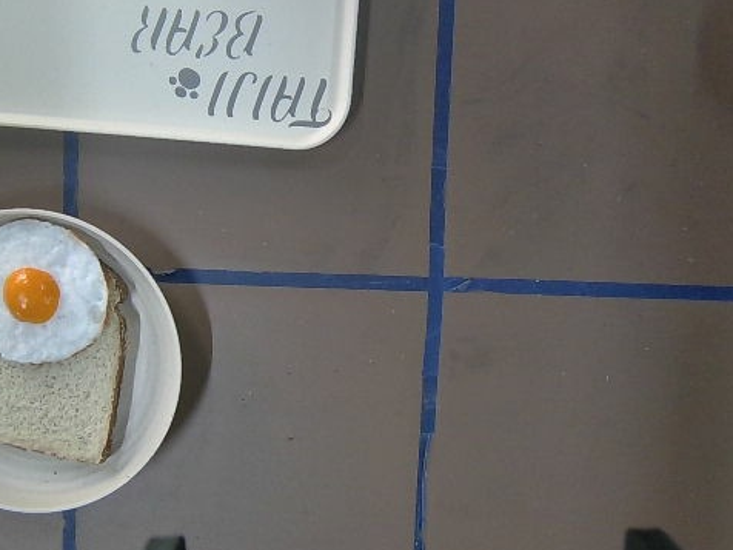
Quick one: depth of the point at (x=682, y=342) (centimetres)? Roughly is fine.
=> 48 centimeters.
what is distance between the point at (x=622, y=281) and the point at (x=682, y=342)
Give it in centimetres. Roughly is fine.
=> 6 centimeters.
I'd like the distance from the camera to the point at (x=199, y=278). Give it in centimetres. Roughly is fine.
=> 48 centimeters.
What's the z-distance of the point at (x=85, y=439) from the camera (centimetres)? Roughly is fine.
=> 47 centimeters.
